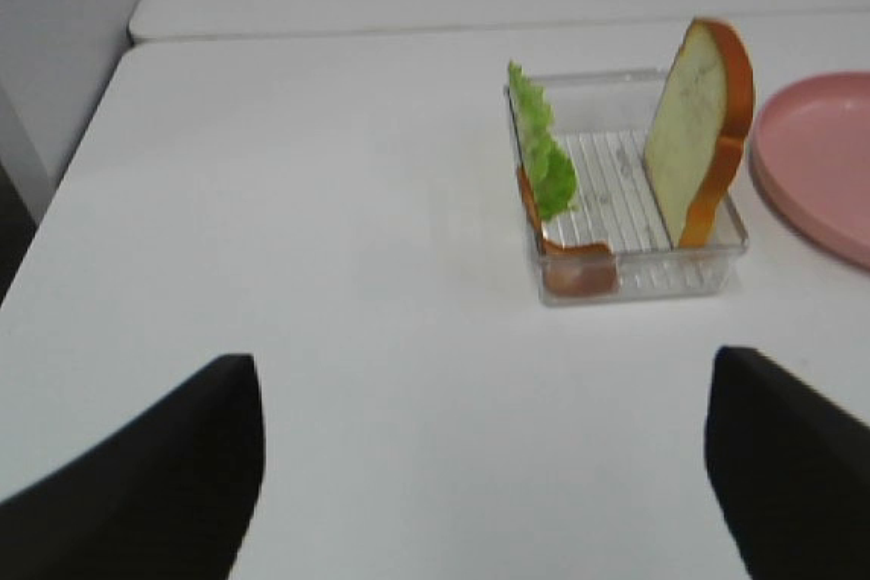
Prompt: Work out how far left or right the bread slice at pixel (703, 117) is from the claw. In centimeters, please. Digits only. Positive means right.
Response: 14.4

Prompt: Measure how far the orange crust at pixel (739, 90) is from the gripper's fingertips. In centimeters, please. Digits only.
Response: 36.8

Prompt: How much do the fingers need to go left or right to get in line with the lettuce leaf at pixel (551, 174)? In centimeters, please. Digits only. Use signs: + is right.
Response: 5.4

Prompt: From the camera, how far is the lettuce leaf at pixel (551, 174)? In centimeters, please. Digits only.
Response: 52.7

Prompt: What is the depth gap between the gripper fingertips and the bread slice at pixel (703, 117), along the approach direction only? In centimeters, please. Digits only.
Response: 35.8

